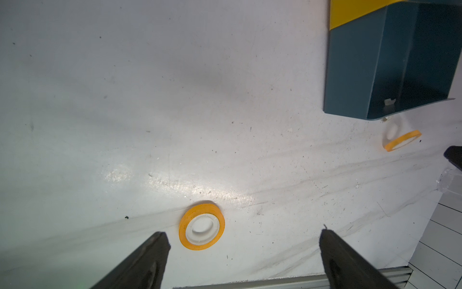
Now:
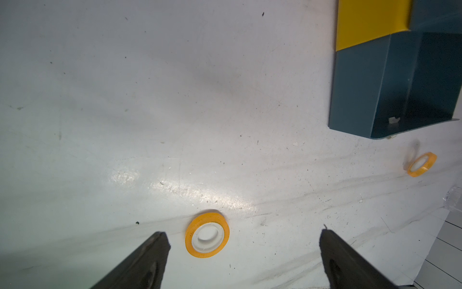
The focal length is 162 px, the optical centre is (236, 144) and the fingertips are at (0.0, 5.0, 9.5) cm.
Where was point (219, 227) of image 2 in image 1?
[214, 218]
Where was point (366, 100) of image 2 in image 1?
[362, 79]
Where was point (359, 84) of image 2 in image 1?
[354, 64]
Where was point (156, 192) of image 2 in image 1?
[144, 185]
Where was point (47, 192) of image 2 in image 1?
[23, 188]
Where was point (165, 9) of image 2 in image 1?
out of view
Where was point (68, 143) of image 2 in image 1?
[42, 135]
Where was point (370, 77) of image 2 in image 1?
[366, 55]
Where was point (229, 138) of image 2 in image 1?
[221, 126]
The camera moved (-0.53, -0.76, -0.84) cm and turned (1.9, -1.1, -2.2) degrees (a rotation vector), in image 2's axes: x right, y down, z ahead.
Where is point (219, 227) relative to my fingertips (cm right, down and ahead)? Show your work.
Match in image 1: (214, 218)
Lens distortion: small
Corrected for the turn = (214, 218) rotated by (-1.9, 1.1, 2.2) degrees = (214, 224)
Parallax in x = 214 - 219 = -5 px, too small to triangulate
Depth ≈ 20.9 cm
Right of the camera ≈ -2.2 cm
Down from the camera ≈ 9.9 cm
From the fingertips = (right, down, depth) - fingertips = (-2.2, 9.9, 20.9) - (0.0, 5.0, 9.5) = (-2.2, 4.9, 11.4) cm
Would the fingertips close on that exact spot? no
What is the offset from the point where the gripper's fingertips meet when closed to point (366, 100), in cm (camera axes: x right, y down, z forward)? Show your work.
Match in image 1: (362, 79)
Lens distortion: small, but non-square pixels can throw off triangulation
Depth ≈ 18.7 cm
Right of the camera ≈ 14.9 cm
Down from the camera ≈ -4.8 cm
From the fingertips = (right, down, depth) - fingertips = (14.9, -4.8, 18.7) - (0.0, 5.0, 9.5) = (14.9, -9.8, 9.2) cm
Would the fingertips close on that exact spot? no
